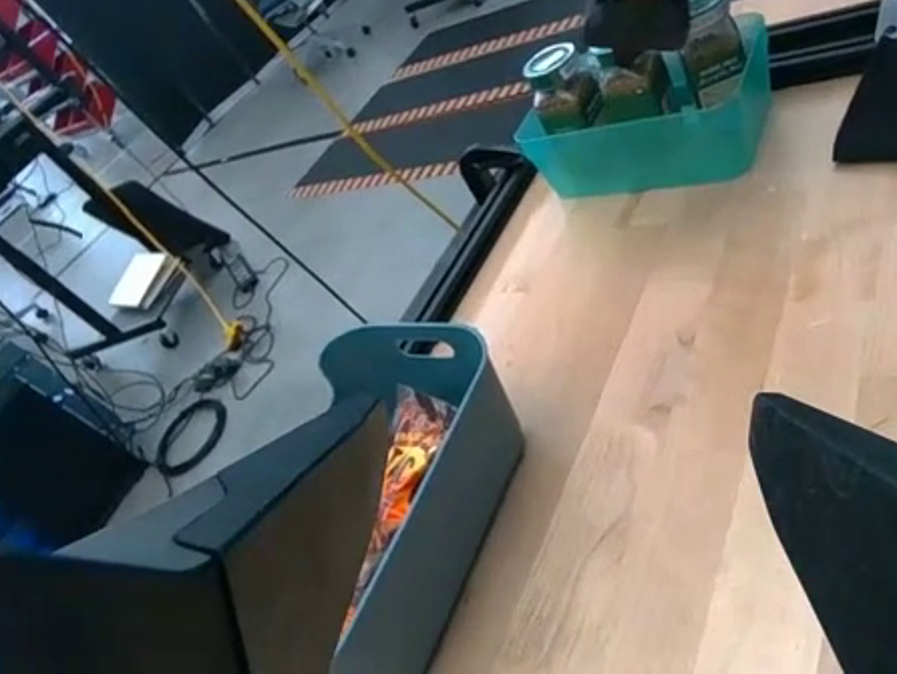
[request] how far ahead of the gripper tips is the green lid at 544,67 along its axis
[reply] Around 44.4 centimetres to go.
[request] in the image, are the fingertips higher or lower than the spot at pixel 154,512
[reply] The fingertips are higher in the image.
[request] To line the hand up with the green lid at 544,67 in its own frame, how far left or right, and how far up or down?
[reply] It's 1.8 centimetres to the right and 6.6 centimetres up.
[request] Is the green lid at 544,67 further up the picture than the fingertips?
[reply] Yes.
